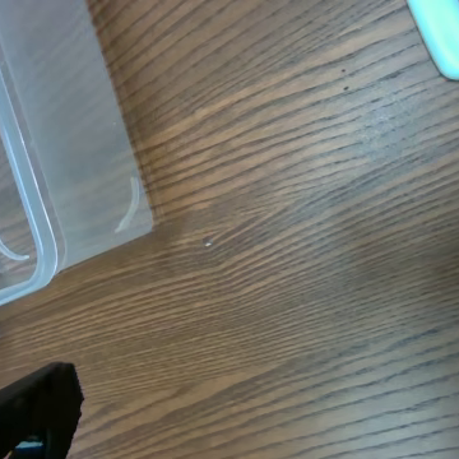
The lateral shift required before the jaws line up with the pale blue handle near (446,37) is 8 cm to the right.
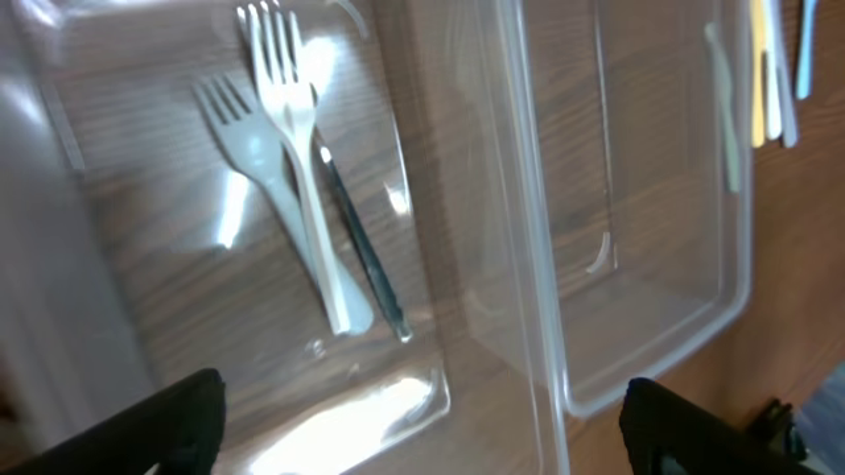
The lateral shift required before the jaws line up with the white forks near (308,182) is 6 cm to the left.
